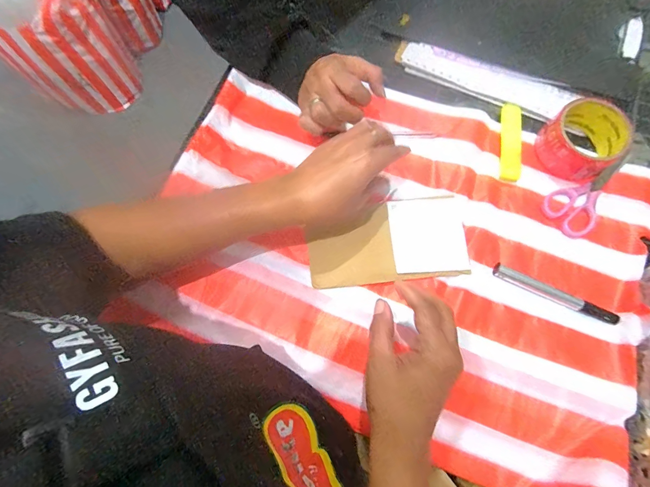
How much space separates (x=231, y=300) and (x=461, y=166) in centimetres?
32.9

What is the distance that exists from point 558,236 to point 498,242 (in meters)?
0.071

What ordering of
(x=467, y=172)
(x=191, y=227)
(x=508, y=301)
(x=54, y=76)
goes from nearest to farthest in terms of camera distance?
(x=191, y=227)
(x=508, y=301)
(x=467, y=172)
(x=54, y=76)

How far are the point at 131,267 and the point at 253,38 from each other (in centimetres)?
53.0

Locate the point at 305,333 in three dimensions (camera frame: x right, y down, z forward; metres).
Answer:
(-0.022, 0.098, 0.371)

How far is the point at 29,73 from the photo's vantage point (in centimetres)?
134.8

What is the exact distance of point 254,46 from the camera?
2.154 ft

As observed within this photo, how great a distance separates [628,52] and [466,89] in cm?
22.8

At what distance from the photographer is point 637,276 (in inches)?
15.06

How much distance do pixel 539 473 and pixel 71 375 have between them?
390 millimetres

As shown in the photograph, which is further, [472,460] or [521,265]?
[521,265]

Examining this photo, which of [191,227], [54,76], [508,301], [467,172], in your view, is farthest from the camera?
[54,76]

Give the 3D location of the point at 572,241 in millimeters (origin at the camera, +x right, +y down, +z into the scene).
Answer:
(293, -2, 402)

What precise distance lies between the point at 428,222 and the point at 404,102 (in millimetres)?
177

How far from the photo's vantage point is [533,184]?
423 mm

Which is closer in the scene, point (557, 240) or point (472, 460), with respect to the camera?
point (472, 460)

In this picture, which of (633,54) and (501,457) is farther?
(633,54)

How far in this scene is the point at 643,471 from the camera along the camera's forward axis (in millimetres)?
318

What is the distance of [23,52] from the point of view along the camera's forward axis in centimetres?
122.4

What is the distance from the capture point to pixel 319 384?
0.359 metres

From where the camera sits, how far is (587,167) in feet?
1.326

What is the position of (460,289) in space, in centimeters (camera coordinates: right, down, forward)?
(15.5, 5.2, 38.9)

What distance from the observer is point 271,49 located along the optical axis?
2.218ft
